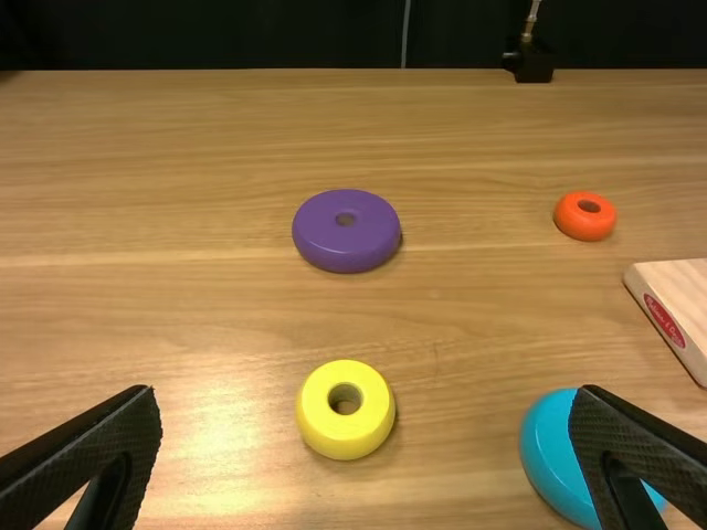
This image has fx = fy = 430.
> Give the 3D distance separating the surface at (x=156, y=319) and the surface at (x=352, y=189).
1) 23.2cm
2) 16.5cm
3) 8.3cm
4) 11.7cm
2) 16.5cm
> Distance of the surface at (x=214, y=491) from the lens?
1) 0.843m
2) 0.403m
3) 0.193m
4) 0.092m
3) 0.193m
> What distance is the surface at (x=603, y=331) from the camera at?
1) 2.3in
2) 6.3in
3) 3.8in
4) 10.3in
4) 10.3in
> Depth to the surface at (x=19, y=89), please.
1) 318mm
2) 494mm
2) 494mm
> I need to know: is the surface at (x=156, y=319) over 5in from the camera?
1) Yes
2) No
1) Yes
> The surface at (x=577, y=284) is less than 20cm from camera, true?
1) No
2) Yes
1) No
